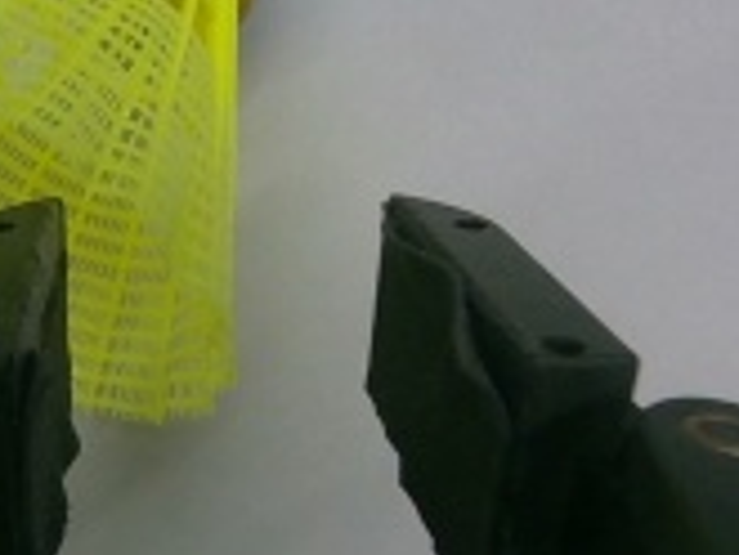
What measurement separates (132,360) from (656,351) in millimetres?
80

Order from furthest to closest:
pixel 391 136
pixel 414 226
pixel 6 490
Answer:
pixel 391 136
pixel 414 226
pixel 6 490

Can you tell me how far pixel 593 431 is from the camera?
8.2 cm

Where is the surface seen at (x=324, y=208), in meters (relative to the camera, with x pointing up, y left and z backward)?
(0.011, 0.007, -0.151)

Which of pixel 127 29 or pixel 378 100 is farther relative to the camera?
pixel 378 100

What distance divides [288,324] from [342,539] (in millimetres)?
32

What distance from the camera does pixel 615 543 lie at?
0.080m

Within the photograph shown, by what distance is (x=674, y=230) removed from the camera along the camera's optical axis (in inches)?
6.44

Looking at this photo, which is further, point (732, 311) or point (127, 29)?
point (732, 311)

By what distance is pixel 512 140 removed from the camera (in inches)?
6.32

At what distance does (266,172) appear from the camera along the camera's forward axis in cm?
15.0

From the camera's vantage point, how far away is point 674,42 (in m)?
0.170

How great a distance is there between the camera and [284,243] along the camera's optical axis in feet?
0.487

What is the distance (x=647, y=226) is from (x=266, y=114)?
0.201ft

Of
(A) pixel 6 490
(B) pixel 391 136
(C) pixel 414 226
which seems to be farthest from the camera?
(B) pixel 391 136

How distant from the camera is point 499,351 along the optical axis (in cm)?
8.5

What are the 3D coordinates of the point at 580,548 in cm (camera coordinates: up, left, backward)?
(-2.3, -1.7, -8.5)

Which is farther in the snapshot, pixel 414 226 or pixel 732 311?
pixel 732 311

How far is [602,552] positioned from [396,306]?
0.110 feet

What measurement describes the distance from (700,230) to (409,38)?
54 mm

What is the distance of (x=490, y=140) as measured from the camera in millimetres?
160

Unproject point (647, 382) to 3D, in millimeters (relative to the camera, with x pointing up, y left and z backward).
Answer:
(-16, -40, -158)
